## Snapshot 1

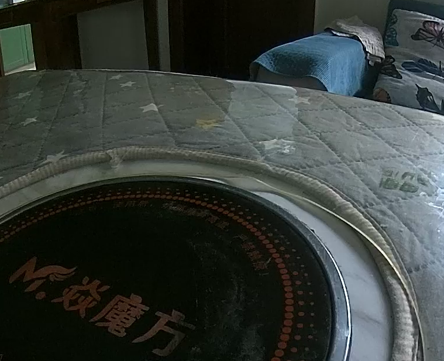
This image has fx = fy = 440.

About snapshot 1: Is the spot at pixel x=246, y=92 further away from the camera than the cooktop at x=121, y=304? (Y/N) Y
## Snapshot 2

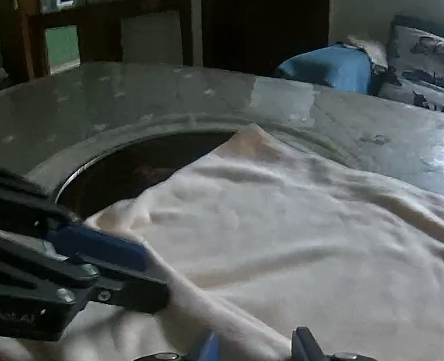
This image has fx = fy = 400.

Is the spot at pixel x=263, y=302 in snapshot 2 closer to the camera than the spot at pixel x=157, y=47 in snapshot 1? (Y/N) Y
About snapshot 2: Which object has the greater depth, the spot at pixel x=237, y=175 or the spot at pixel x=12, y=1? the spot at pixel x=12, y=1
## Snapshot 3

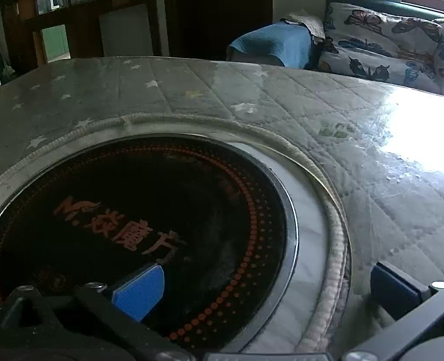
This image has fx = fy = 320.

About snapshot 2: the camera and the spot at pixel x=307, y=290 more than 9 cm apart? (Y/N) Y
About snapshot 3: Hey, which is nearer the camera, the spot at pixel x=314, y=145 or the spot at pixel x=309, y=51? the spot at pixel x=314, y=145
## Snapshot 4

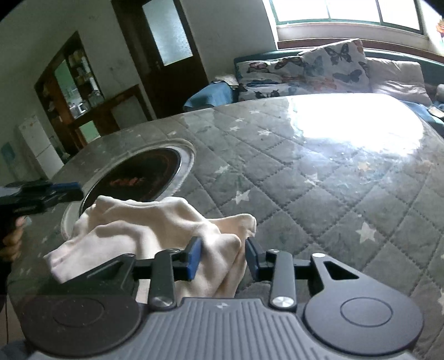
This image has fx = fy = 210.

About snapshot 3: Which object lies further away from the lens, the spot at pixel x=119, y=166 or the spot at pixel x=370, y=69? the spot at pixel x=370, y=69
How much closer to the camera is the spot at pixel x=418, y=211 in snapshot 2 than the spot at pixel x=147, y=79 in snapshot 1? 30.1 cm
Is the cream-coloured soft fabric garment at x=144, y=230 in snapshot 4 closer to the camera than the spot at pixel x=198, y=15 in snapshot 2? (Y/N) Y
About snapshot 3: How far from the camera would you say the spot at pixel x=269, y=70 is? about 44.8 cm
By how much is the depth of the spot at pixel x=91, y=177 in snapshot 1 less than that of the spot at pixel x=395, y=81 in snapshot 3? 94.6 cm
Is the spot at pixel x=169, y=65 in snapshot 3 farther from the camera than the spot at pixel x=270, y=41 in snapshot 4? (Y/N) N
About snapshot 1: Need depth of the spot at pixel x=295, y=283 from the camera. about 20.9 cm
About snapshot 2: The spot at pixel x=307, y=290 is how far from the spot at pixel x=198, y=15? about 262.0 cm
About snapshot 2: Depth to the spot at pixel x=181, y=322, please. about 17.7 cm
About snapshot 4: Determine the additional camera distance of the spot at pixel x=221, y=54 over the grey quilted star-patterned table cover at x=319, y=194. about 152.4 cm
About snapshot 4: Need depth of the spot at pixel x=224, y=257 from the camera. about 15.7 cm
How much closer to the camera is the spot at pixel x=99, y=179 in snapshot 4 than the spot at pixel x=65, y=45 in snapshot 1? 236.9 cm
